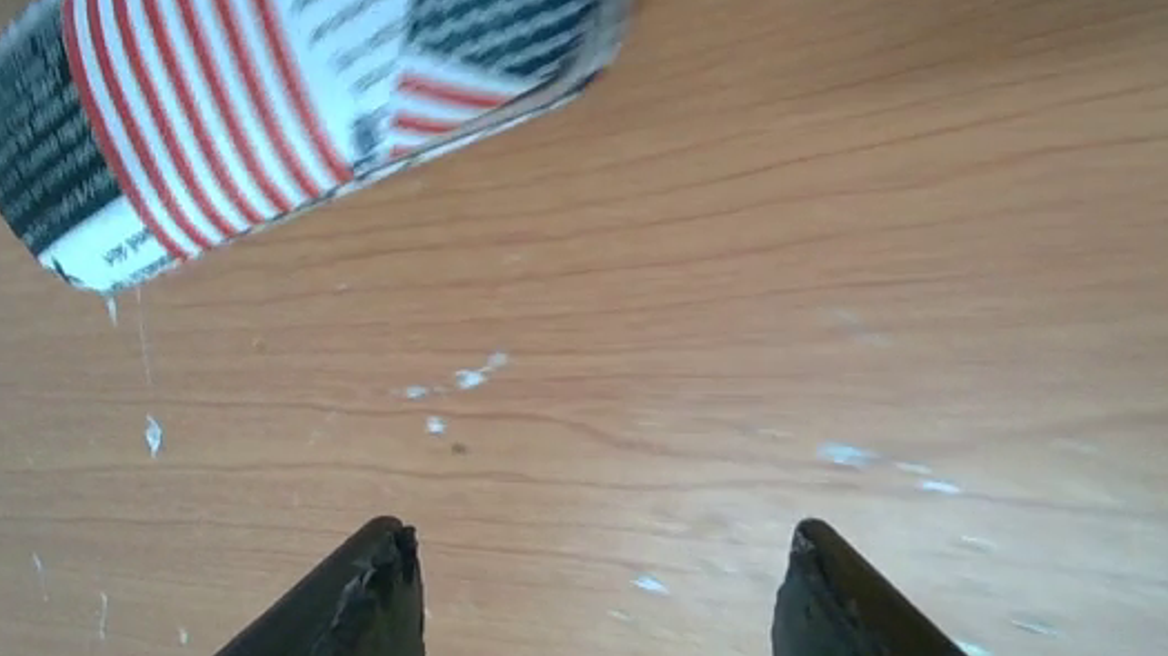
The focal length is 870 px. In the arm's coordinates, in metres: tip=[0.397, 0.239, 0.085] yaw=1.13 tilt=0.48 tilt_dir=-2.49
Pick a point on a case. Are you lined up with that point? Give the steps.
Case: at (297, 3)
Where the gripper would land: (771, 329)
Error right in the picture ≈ -0.067 m
Error up in the picture ≈ 0.059 m
Picture right, in the arm's axes = (cos(yaw), sin(yaw)) = (cos(1.13), sin(1.13)) = (0.427, 0.904)
Picture up, in the arm's axes = (-sin(yaw), cos(yaw)) = (-0.904, 0.427)
Move = error right × picture right + error up × picture up = -0.067 × (0.427, 0.904) + 0.059 × (-0.904, 0.427) = (-0.082, -0.035) m
Target = tip + move = (0.397, 0.239) + (-0.082, -0.035) = (0.315, 0.204) m
Length of the move = √((-0.082)² + (-0.035)²) = 0.089 m
Lined up (within 0.02 m)? 0.089 ≥ 0.02, so no
